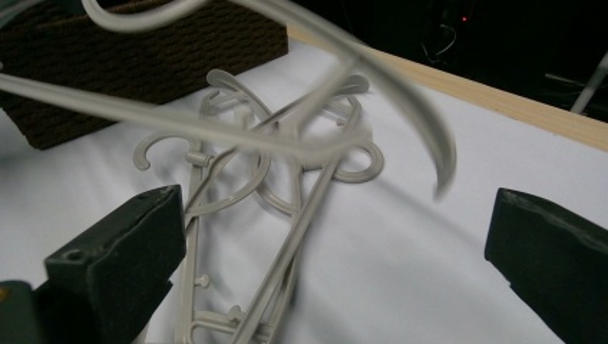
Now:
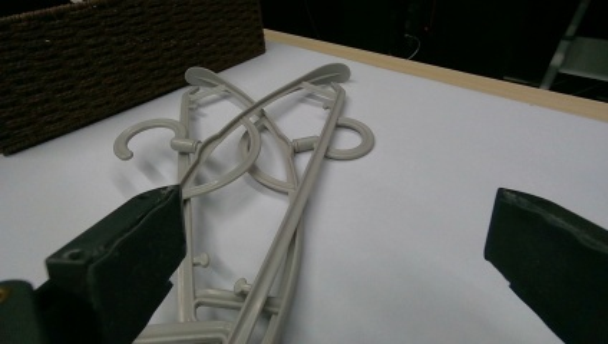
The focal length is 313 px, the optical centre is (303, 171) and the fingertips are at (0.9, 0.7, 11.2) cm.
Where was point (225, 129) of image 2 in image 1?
[238, 144]
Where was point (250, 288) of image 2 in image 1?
[242, 316]
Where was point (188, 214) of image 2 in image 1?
[195, 232]
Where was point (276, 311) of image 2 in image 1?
[265, 339]
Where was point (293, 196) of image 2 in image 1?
[296, 219]
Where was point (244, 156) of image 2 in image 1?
[254, 173]
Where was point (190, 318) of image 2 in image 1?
[185, 340]
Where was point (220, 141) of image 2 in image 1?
[232, 155]
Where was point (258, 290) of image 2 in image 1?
[251, 317]
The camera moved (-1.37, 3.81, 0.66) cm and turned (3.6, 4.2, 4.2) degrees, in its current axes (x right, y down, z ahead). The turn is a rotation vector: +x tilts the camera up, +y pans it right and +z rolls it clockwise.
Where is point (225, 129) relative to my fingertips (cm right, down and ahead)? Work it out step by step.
In image 1: (238, 144)
Lens distortion: small
With the camera's turn undone = (238, 144) rotated by (-3.6, -4.2, -4.2) degrees = (213, 169)
Disparity in y = 169 - 129 = 40 px
Pixels from centre = 169 - 171 = -2 px
Depth = (focal length * move down - pixels from centre * move ahead) / disparity = (313 * 3.81 - (-2) * 0.66) / 40 = (1192.53 - (-1.32)) / 40 = 1193.85 / 40 = 29.8 cm
Right of the camera = (x - centre x) * depth / focal length = (225 - 303) * 29.8 / 313 = -7.4 cm
Down from the camera = (y - centre y) * depth / focal length = (129 - 171) * 29.8 / 313 = -4.0 cm
From the fingertips = (right, down, depth) - fingertips = (-7.4, -4.0, 29.8) - (0.9, 0.7, 11.2) = (-8.3, -4.7, 18.6) cm
Would the fingertips close on that exact spot? no
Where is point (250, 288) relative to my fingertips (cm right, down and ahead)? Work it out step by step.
In image 1: (242, 316)
Lens distortion: small
With the camera's turn undone = (242, 316) rotated by (-3.6, -4.2, -4.2) degrees = (228, 348)
Disparity in y = 348 - 288 = 60 px
Pixels from centre = 348 - 171 = 177 px
Depth = (focal length * move down - pixels from centre * move ahead) / disparity = (313 * 3.81 - 177 * 0.66) / 60 = (1192.53 - 116.82) / 60 = 1075.71 / 60 = 17.9 cm
Right of the camera = (x - centre x) * depth / focal length = (250 - 303) * 17.9 / 313 = -3.0 cm
Down from the camera = (y - centre y) * depth / focal length = (288 - 171) * 17.9 / 313 = 6.7 cm
From the fingertips = (right, down, depth) - fingertips = (-3.0, 6.7, 17.9) - (0.9, 0.7, 11.2) = (-3.9, 6.0, 6.7) cm
Would the fingertips close on that exact spot? no
